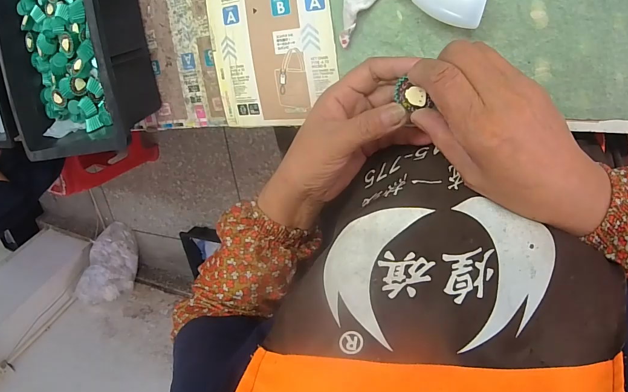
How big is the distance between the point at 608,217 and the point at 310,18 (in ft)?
0.989

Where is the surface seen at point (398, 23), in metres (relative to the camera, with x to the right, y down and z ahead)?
(0.073, -0.152, 0.297)

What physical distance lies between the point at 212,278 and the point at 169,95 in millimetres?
232

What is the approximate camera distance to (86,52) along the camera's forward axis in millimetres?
381

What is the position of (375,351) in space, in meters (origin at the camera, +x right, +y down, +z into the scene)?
(0.036, 0.096, 0.213)

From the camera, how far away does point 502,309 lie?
0.645ft

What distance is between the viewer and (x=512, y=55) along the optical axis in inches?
10.70

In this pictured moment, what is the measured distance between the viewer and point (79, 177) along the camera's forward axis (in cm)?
118.9

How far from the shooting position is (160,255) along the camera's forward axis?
197.0 centimetres

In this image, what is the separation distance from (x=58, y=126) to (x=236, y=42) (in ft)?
1.278

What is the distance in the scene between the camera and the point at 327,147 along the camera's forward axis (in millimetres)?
284

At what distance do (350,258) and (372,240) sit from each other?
2.2 cm

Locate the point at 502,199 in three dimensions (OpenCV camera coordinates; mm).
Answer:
(121, 4, 218)

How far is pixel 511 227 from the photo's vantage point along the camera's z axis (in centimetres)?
21.6

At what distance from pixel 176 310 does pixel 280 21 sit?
1.094ft

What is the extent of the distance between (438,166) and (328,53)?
0.150 metres

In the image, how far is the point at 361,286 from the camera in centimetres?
24.1

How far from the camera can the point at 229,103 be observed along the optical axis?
402mm

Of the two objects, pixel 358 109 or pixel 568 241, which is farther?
pixel 358 109
